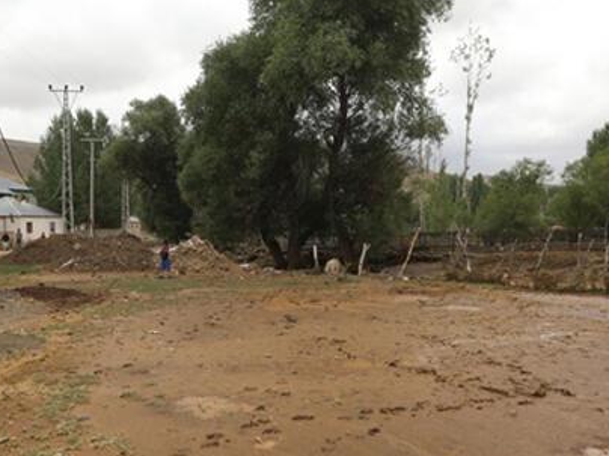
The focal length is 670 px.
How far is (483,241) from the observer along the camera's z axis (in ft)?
128

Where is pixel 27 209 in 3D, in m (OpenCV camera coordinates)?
(-22.18, -1.46, 52.17)

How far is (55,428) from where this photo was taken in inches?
178

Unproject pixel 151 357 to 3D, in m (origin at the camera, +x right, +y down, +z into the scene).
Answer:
(-1.71, 1.44, 7.32)

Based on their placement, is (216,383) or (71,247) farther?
(71,247)

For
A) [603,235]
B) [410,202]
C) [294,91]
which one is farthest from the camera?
[603,235]

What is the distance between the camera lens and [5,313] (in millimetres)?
10565

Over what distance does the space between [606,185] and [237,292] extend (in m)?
30.0

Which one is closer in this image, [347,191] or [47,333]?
[47,333]

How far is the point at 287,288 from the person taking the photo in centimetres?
1667

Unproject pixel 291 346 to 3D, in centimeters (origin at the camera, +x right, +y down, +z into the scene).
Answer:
(-17, 145, 817)

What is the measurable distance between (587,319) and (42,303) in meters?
9.73

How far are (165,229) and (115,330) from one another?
76.1 feet

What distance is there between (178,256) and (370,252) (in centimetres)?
756

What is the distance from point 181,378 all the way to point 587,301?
11.0 metres

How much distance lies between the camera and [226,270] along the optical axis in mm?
22634

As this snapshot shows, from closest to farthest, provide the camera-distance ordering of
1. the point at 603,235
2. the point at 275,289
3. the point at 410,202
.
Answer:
the point at 275,289 < the point at 410,202 < the point at 603,235

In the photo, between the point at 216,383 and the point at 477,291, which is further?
the point at 477,291

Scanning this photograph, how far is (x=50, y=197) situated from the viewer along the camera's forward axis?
186 ft

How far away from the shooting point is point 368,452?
4337mm

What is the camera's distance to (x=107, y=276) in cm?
2082

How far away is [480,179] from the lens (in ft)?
258

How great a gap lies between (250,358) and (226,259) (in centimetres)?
1729
